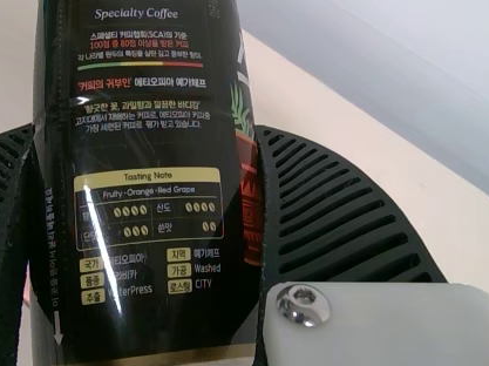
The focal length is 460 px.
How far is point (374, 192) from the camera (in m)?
0.09
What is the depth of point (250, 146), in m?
0.11
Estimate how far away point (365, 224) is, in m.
0.08
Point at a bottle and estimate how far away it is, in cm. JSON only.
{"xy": [144, 255], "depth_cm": 9.0}
